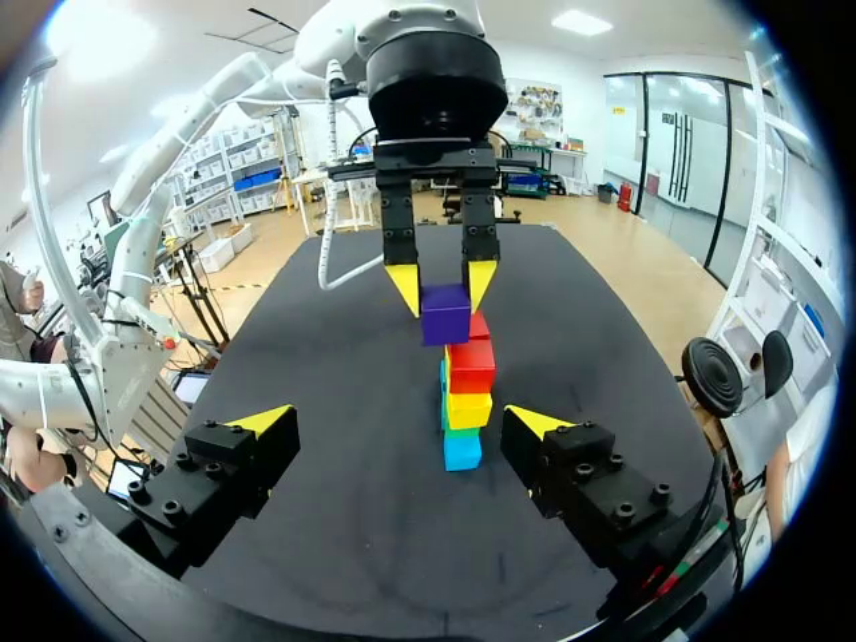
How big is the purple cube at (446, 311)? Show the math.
True size ≈ 4.0 cm
Endpoints: (446, 285), (446, 344)
Size in pixels = 344 - 285 = 59 px
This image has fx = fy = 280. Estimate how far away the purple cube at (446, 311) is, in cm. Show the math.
Depth = focal length * true size / size in pixels = 280 * 4.0 / 59 = 19.0 cm
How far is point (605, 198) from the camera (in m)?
3.462
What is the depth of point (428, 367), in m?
0.342
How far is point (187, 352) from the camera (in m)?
1.461
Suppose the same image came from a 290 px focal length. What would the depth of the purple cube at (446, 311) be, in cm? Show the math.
Depth = focal length * true size / size in pixels = 290 * 4.0 / 59 = 19.7 cm
